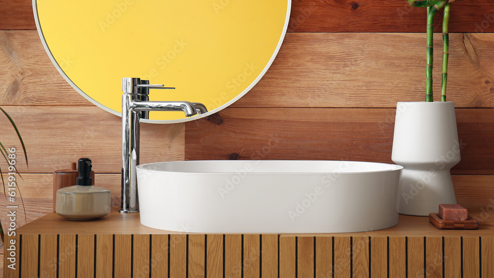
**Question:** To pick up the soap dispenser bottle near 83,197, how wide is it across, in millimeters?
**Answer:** ~116 mm

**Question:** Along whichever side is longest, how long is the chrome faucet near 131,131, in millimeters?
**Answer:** ~303 mm

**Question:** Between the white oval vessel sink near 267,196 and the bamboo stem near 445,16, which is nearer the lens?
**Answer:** the white oval vessel sink

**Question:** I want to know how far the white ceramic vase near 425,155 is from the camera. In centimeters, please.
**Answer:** ~135.2 cm

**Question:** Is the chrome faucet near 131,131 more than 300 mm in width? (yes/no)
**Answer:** no

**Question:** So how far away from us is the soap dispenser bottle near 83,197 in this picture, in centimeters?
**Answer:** ~126.0 cm

